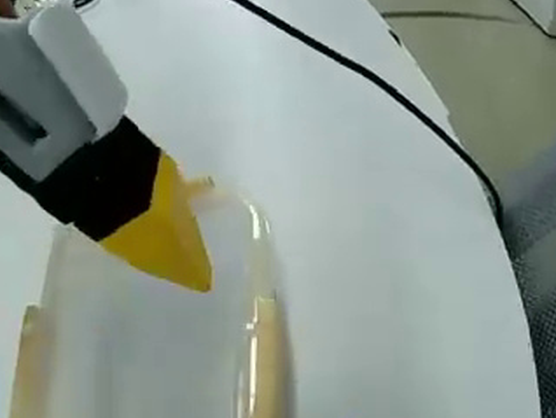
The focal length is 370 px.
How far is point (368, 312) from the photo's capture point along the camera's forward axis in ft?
0.655

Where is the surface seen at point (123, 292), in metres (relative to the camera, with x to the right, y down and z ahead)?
(-0.101, 0.054, 0.223)

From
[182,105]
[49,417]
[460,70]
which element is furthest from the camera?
[460,70]

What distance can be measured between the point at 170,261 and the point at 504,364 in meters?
0.194

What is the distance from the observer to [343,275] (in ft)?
0.698

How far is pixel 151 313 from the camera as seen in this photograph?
213 mm

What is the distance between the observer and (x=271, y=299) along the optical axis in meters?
0.210

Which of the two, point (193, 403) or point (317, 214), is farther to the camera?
point (317, 214)

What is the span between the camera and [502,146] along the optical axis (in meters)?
1.218

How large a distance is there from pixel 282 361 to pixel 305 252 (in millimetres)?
66

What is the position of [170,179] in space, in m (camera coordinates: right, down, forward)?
(-0.025, -0.007, 0.084)

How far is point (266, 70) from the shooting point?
318mm

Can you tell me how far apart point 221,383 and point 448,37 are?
6.298 ft

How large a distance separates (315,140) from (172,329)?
16.4 cm

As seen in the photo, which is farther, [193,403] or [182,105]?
[182,105]

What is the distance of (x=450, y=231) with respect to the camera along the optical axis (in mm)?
219

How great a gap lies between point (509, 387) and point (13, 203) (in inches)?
16.42

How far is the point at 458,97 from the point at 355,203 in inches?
55.49

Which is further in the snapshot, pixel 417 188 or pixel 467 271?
pixel 417 188

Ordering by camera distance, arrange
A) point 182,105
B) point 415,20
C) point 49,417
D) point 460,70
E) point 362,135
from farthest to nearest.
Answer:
point 415,20, point 460,70, point 182,105, point 362,135, point 49,417

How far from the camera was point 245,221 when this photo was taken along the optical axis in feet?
0.787

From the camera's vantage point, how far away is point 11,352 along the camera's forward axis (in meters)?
0.207

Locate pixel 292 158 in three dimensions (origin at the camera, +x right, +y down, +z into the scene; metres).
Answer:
(0.011, -0.036, 0.262)
